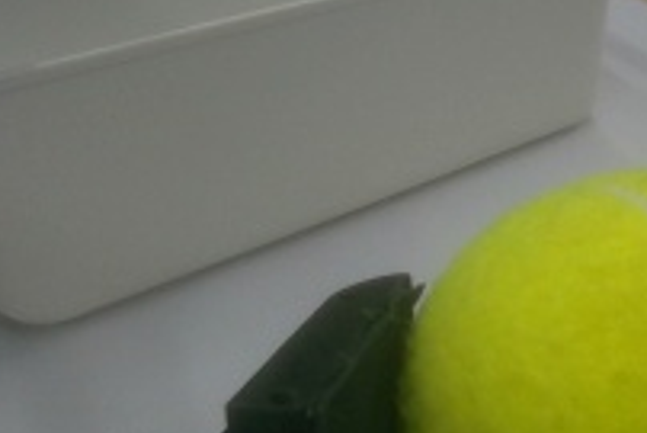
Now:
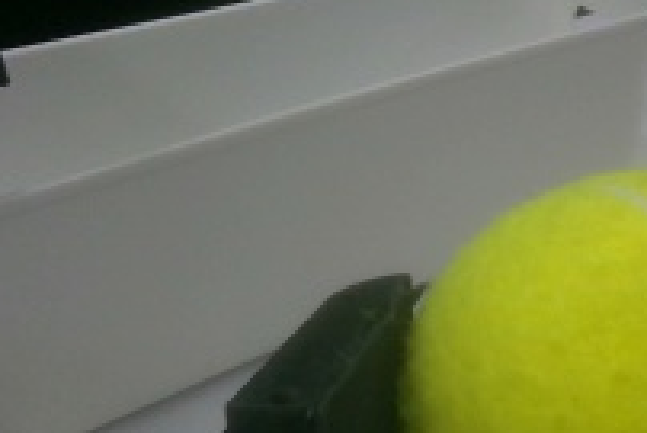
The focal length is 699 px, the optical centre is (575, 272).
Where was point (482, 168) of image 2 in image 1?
[452, 79]
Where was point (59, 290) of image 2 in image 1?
[62, 167]
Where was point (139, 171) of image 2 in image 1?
[135, 56]
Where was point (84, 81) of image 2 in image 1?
out of view
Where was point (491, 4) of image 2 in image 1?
out of view
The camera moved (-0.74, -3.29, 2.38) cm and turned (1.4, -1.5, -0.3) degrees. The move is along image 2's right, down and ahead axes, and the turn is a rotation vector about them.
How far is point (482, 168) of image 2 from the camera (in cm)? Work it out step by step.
Same point in image 1: (452, 79)
Lens distortion: small
Without the rotation = (452, 79) rotated by (-1.4, 1.5, 0.3) degrees = (472, 97)
Parallax in y = 97 - 168 = -71 px
Pixels from centre = 97 - 272 = -175 px
Depth = (focal length * move down - pixels from centre * move ahead) / parallax = (699 * (-3.29) - (-175) * 2.38) / (-71) = (-2299.71 - (-416.5)) / (-71) = -1883.21 / (-71) = 26.5 cm
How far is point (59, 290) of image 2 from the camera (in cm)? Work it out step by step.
Same point in image 1: (62, 167)
Lens distortion: small
Without the rotation = (62, 167) rotated by (-1.4, 1.5, 0.3) degrees = (92, 184)
Parallax in y = 184 - 290 = -106 px
Pixels from centre = 184 - 272 = -88 px
Depth = (focal length * move down - pixels from centre * move ahead) / parallax = (699 * (-3.29) - (-88) * 2.38) / (-106) = (-2299.71 - (-209.44)) / (-106) = -2090.27 / (-106) = 19.7 cm
